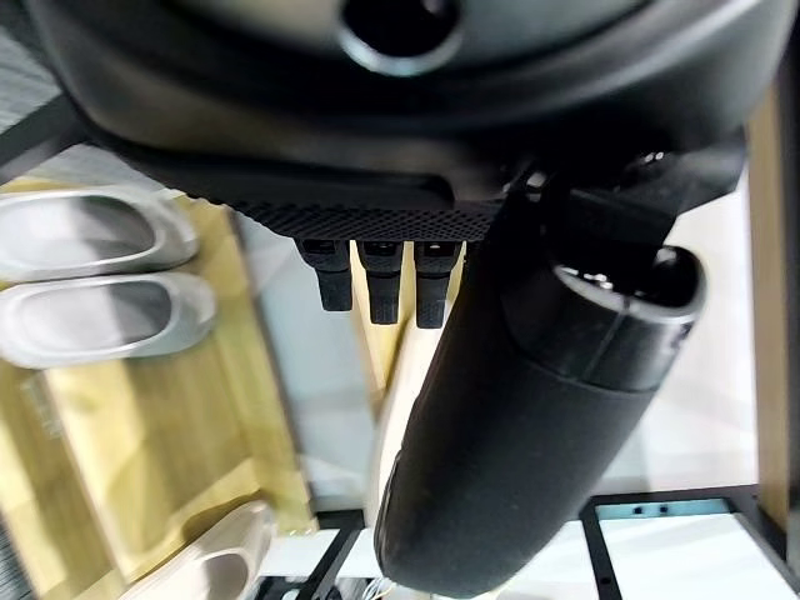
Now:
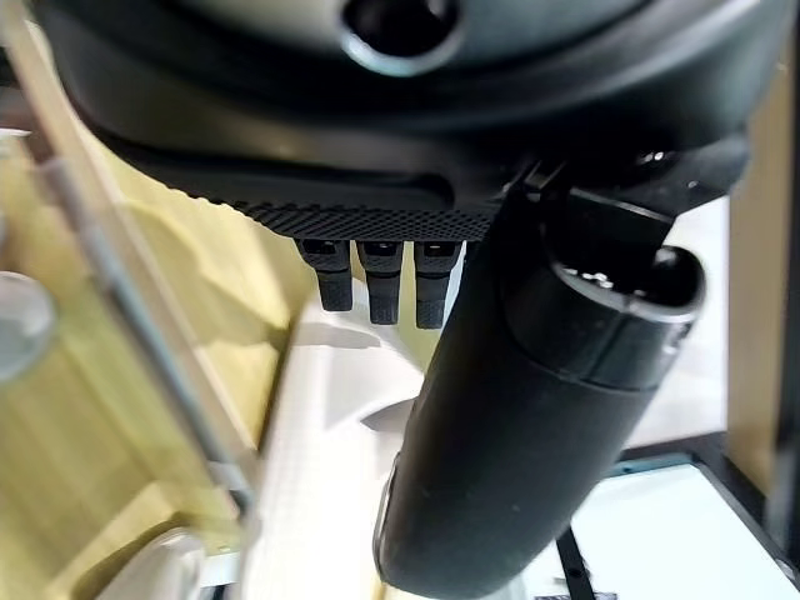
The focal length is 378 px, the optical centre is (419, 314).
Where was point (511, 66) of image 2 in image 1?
on the gripper
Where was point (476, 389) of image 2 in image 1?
on the gripper
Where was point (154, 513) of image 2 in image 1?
[246, 483]
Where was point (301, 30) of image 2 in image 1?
on the gripper
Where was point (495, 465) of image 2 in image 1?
on the gripper
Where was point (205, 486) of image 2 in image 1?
[289, 469]
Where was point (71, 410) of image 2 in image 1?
[210, 385]
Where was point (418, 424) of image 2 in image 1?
on the gripper
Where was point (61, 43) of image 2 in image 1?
on the gripper
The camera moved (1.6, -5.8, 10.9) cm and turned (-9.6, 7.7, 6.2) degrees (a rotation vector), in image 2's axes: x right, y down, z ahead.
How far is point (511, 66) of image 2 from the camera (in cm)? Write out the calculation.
Same point in image 1: it moves with the camera, so can't triangulate
Depth by eye ~ 4.1 cm
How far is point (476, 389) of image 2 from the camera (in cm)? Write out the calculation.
Same point in image 1: it moves with the camera, so can't triangulate
Depth by eye ~ 6.1 cm
